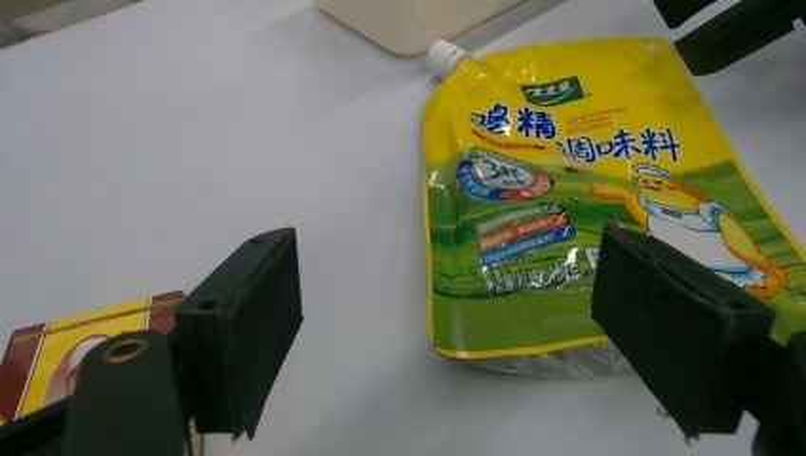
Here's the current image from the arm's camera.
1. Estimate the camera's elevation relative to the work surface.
It's 15.2 cm up.
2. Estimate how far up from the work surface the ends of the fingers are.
The tips are 5.6 cm up.
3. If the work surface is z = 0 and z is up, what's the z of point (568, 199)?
Its height is 2.6 cm.
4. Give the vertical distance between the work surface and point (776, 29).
It's 4.7 cm up.
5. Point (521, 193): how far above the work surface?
Its height is 2.7 cm.
